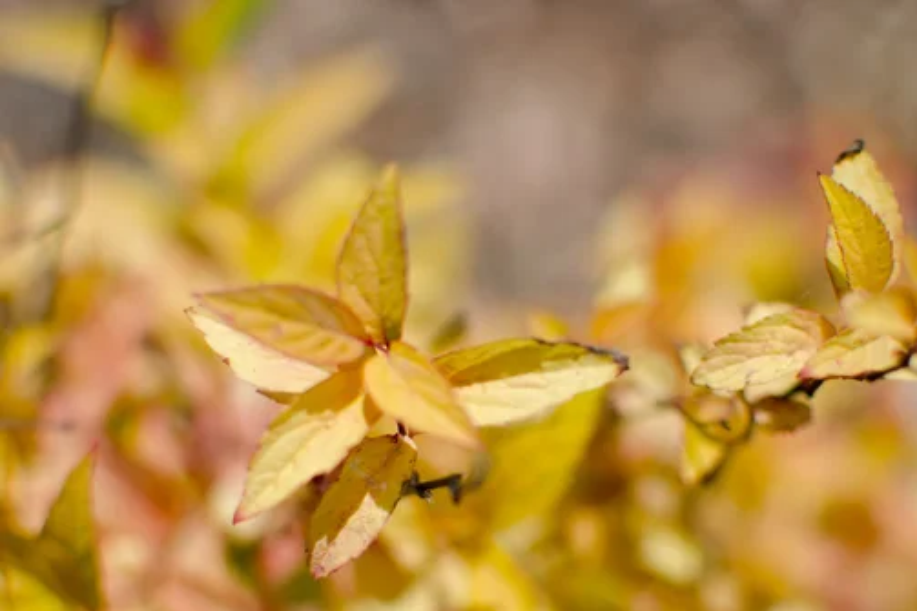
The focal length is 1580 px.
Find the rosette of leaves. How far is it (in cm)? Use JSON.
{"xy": [370, 385], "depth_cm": 18.5}
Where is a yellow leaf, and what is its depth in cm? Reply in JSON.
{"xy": [524, 376], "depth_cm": 19.1}
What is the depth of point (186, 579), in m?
0.250
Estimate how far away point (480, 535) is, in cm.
25.0
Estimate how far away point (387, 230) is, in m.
0.183
